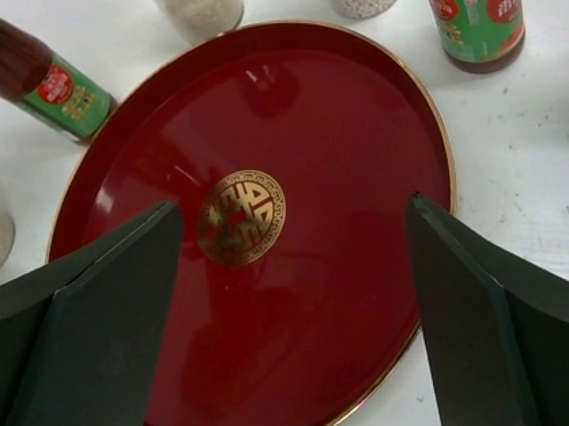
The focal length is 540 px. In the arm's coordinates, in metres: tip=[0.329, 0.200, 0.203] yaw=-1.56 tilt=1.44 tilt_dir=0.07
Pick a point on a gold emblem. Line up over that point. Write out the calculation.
Gold emblem: at (242, 213)
Spot straight below the gripper: (433, 339)
Error right in the image ≈ -0.120 m
Error up in the image ≈ 0.095 m
Image right, in the arm's axes = (cos(yaw), sin(yaw)) = (cos(-1.56), sin(-1.56)) = (0.011, -1.000)
Image up, in the arm's axes = (-sin(yaw), cos(yaw)) = (1.000, 0.011)
Move = error right × image right + error up × image up = -0.120 × (0.011, -1.000) + 0.095 × (1.000, 0.011) = (0.094, 0.121) m
Goal = tip + move = (0.329, 0.200) + (0.094, 0.121) = (0.423, 0.321) m
Distance to move = √(0.094² + 0.121²) = 0.153 m
Already lined up (within 0.02 m)? 0.153 ≥ 0.02, so no
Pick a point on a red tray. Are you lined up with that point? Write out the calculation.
Red tray: at (290, 136)
Spot straight below the gripper: (433, 339)
Error right in the image ≈ -0.082 m
Error up in the image ≈ 0.147 m
Image right, in the arm's axes = (cos(yaw), sin(yaw)) = (cos(-1.56), sin(-1.56)) = (0.011, -1.000)
Image up, in the arm's axes = (-sin(yaw), cos(yaw)) = (1.000, 0.011)
Move = error right × image right + error up × image up = -0.082 × (0.011, -1.000) + 0.147 × (1.000, 0.011) = (0.146, 0.084) m
Goal = tip + move = (0.329, 0.200) + (0.146, 0.084) = (0.475, 0.284) m
Distance to move = √(0.146² + 0.084²) = 0.168 m
Lined up (within 0.02 m)? 0.168 ≥ 0.02, so no
